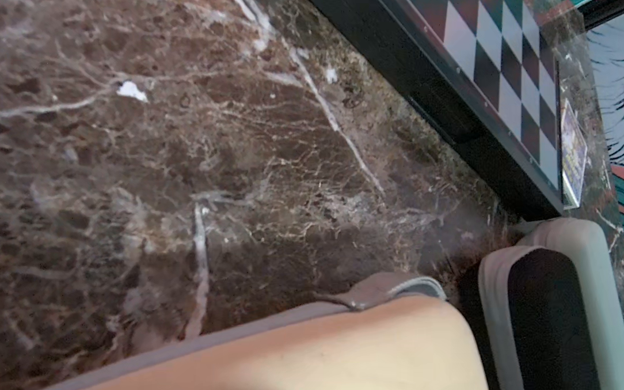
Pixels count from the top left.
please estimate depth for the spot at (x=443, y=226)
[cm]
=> It's 24.0 cm away.
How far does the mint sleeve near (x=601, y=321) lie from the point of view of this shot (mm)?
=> It's 259 mm away.
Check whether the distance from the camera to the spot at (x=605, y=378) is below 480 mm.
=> Yes
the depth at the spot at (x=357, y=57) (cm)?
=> That's 21.4 cm.
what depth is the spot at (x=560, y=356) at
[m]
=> Close to 0.211 m.
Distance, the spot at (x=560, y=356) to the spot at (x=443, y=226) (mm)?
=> That's roughly 90 mm.
